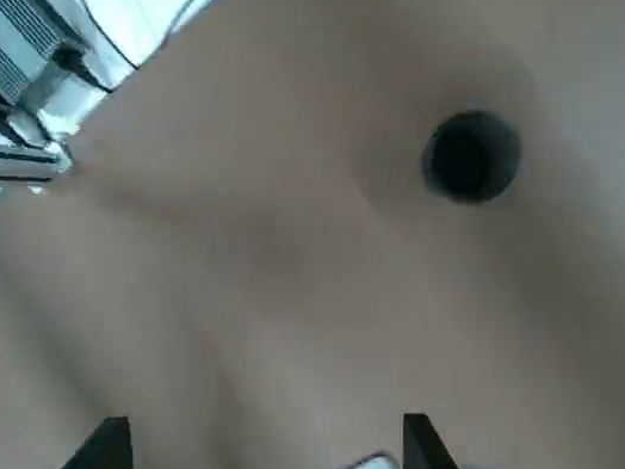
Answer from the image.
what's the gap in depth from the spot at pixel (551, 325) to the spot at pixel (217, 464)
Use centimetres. 9.0cm
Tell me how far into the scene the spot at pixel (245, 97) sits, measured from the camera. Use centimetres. 59.6cm
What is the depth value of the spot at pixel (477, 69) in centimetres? 54.6cm
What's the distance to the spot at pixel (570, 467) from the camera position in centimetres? 56.0cm
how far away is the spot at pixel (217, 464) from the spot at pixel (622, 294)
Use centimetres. 56.7cm
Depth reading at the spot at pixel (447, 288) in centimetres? 57.0cm
